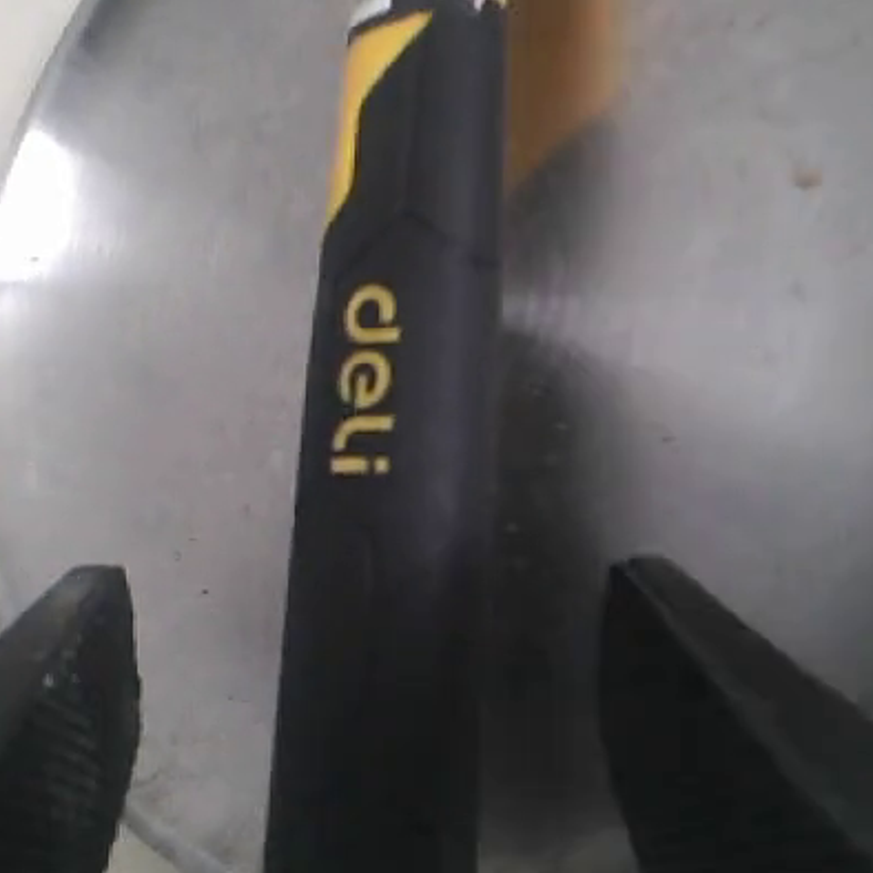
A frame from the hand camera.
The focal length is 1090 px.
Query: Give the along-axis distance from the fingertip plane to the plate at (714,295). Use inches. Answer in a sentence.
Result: That'd be 2.5 inches.
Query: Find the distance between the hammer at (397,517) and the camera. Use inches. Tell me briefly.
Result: 4.4 inches or so.
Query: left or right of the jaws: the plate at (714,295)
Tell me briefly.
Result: right
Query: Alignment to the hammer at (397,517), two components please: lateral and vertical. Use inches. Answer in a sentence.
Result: The offset is 0.1 inches right and 0.7 inches up.
